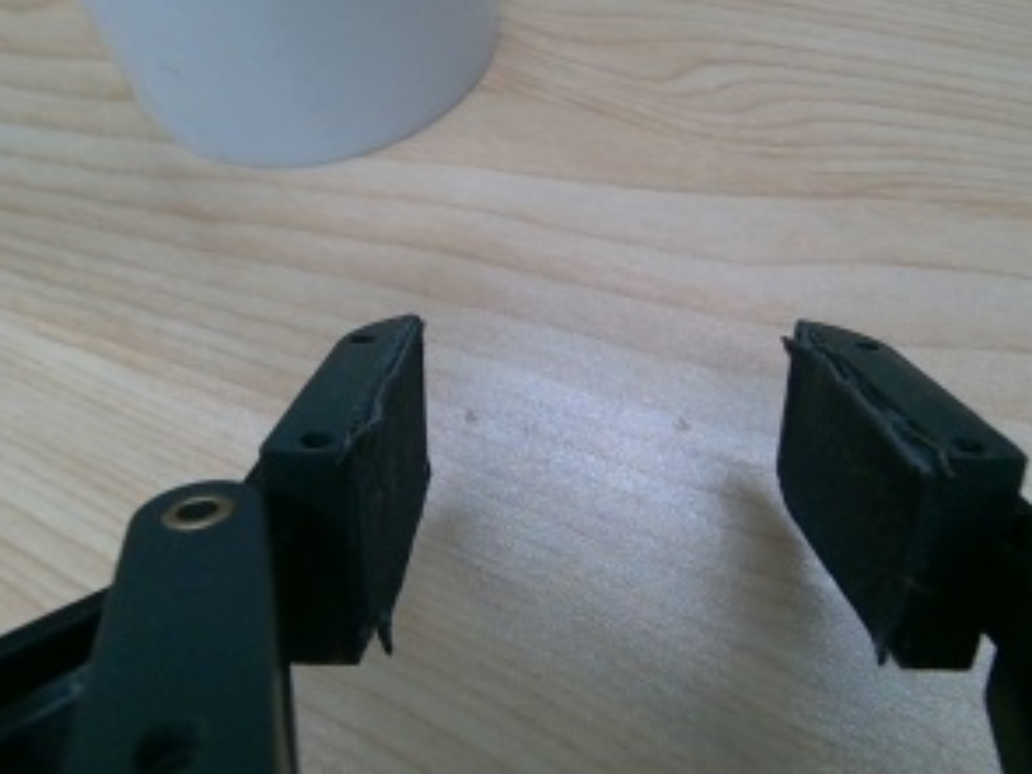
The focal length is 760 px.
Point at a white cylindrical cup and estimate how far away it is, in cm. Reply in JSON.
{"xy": [302, 43], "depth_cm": 13.0}
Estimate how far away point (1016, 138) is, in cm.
14.9
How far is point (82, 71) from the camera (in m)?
0.170
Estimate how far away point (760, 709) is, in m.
0.097
